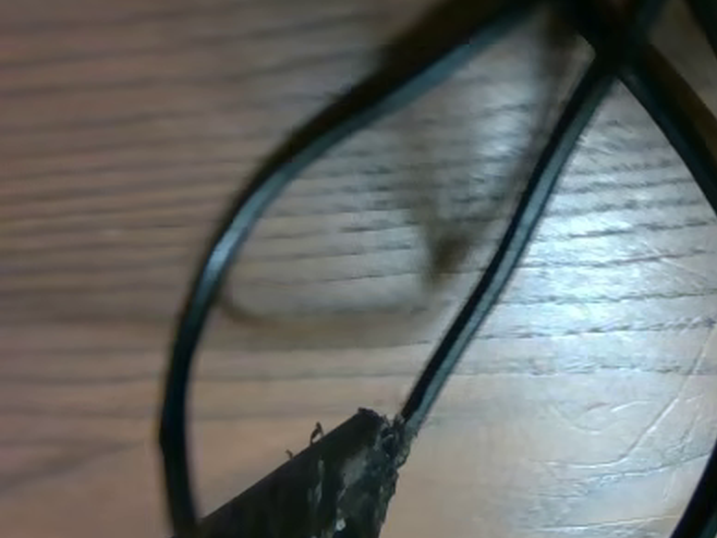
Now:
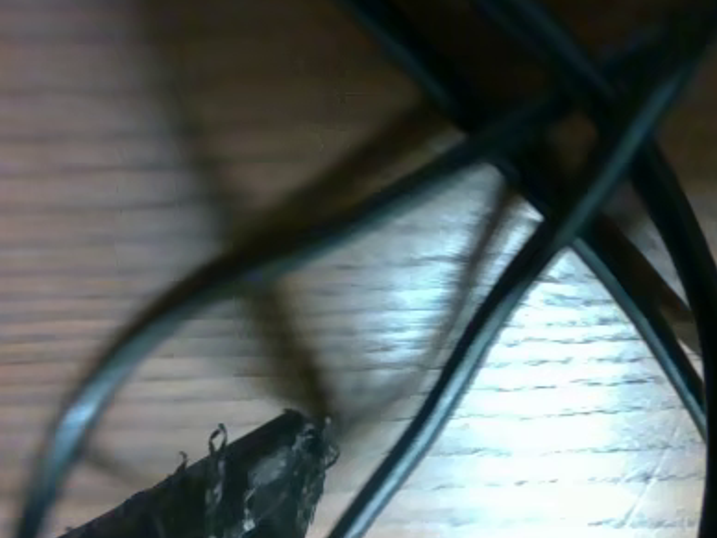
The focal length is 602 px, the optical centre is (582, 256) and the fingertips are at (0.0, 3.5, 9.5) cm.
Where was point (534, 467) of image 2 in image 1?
[607, 314]
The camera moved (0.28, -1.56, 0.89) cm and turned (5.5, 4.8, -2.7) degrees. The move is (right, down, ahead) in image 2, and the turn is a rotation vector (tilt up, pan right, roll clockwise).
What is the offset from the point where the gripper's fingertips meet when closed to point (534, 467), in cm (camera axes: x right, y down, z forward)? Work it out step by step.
Match in image 1: (607, 314)
Lens distortion: small
With the camera's turn undone = (607, 314) rotated by (-5.5, -4.8, 2.7) degrees = (552, 373)
Shift in y = 373 - 467 = -94 px
Pixels from centre = 373 - 256 = 117 px
Depth = (focal length * move down - pixels from centre * move ahead) / shift = (602 * (-1.56) - 117 * 0.89) / (-94) = (-939.12 - 104.13) / (-94) = -1043.25 / (-94) = 11.1 cm
Right of the camera = (x - centre x) * depth / focal length = (534 - 582) * 11.1 / 602 = -0.9 cm
Down from the camera = (y - centre y) * depth / focal length = (467 - 256) * 11.1 / 602 = 3.9 cm
Offset = (right, down, depth) - fingertips = (-0.9, 3.9, 11.1) - (0.0, 3.5, 9.5) = (-0.9, 0.4, 1.6) cm
Between the fingers? maybe
